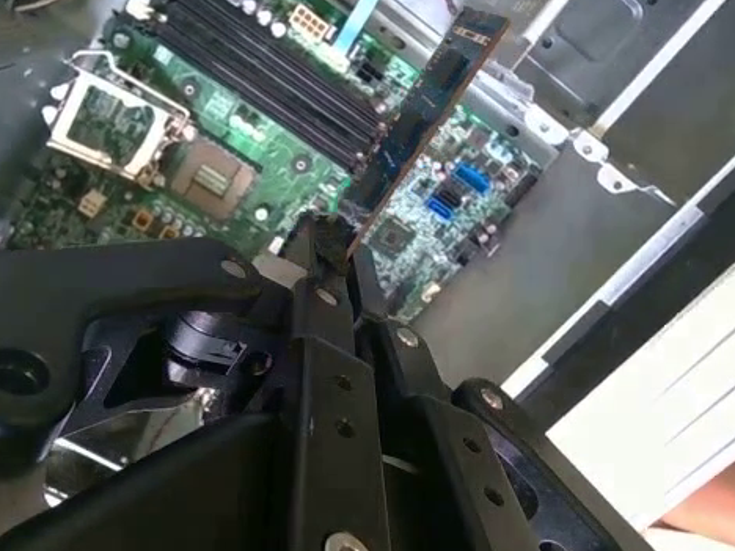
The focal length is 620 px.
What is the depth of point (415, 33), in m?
0.344
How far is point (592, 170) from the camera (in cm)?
32.1
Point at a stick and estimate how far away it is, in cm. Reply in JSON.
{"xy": [432, 115], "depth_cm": 13.9}
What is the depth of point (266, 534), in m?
0.070
